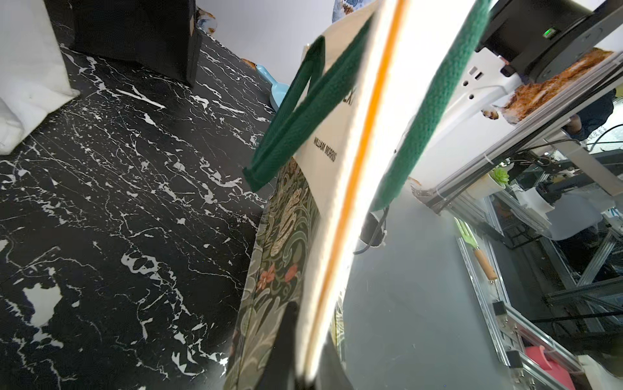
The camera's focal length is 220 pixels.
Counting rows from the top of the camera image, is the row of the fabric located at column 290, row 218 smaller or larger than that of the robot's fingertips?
Smaller

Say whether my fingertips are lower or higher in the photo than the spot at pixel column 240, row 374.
Higher

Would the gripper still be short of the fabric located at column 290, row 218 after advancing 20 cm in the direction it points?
No

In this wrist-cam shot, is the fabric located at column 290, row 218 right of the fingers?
No

